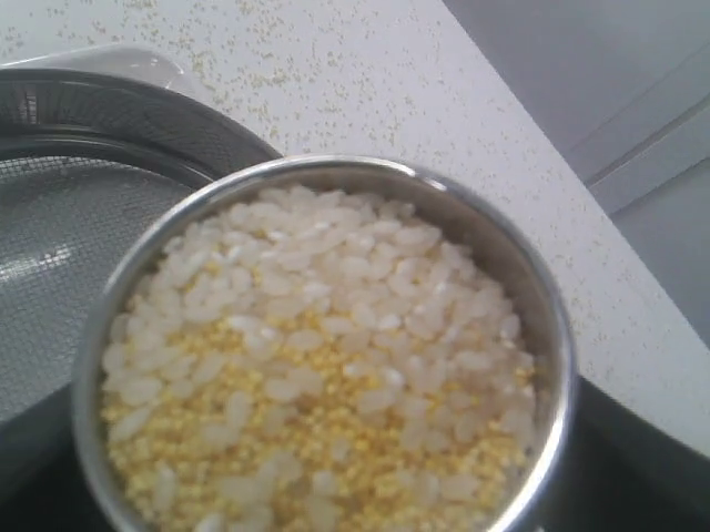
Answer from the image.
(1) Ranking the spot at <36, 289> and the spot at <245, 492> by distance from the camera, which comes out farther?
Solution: The spot at <36, 289>
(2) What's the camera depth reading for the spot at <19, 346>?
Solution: Approx. 212 mm
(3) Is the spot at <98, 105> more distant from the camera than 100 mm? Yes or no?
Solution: Yes
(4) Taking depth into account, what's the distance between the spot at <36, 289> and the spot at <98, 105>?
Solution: Approx. 82 mm
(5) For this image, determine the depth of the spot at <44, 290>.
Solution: Approx. 224 mm
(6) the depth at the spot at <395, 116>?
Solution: Approx. 388 mm
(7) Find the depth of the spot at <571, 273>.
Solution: Approx. 376 mm
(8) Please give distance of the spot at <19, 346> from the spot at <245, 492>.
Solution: Approx. 187 mm
